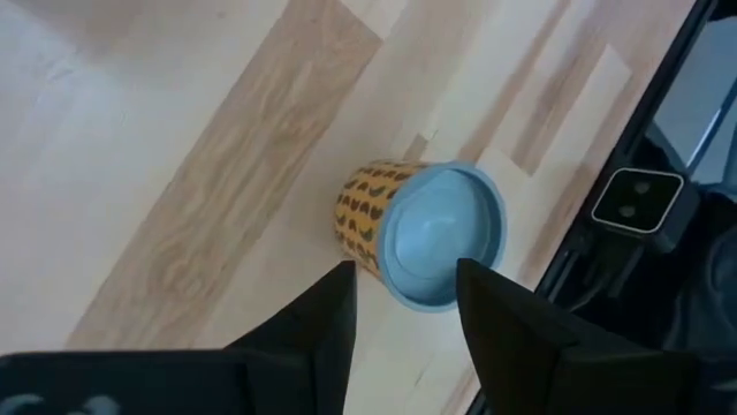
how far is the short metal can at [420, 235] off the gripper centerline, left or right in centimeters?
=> 1.3 cm to the right
